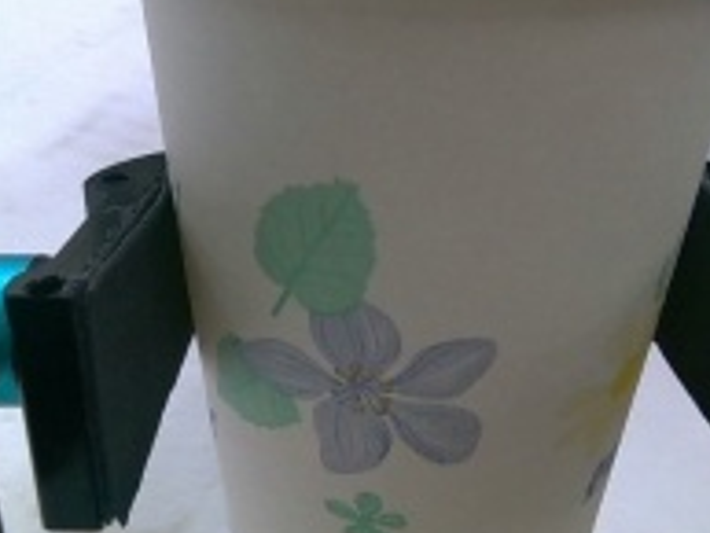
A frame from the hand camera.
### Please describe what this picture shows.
A close-up of a pale paper cup printed with flowers and leaves, held between two black gripper jaws over a whitish surface.

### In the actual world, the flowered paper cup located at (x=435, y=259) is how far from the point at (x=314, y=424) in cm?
2.5

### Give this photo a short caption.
Floral cup between gripper jaws

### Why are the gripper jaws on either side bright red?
They aren't red; the jaws are black.

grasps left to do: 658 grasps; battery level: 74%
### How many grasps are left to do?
There are 658 grasps left to do.

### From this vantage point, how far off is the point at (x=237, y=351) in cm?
8.8

